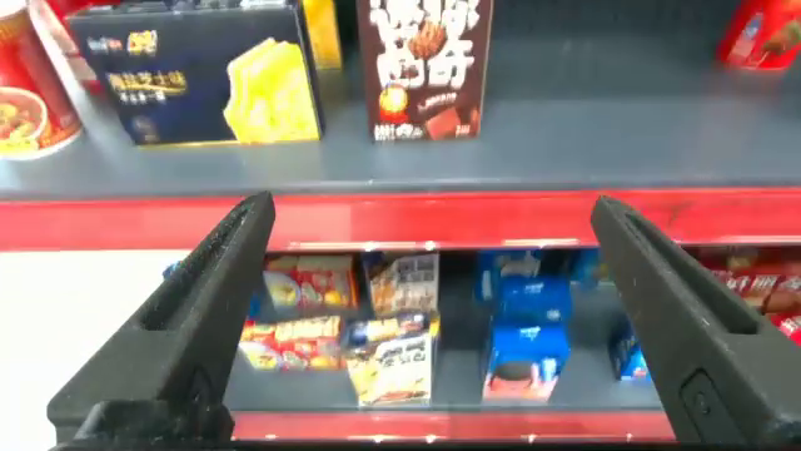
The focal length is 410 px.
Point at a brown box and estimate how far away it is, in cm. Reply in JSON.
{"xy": [423, 69], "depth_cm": 28.2}
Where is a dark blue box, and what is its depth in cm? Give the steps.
Position in the image: (205, 75)
Endpoints: (97, 73), (315, 70)
Size in the image = √((315 - 97)² + (73 - 70)²) = 218 px
Actual size ≈ 15.4 cm
Depth = focal length × actual size / size in the image = 410 × 15.4 / 218 = 29.0 cm
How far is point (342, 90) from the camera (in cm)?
38.4
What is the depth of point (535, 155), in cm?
30.6
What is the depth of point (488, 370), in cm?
52.0
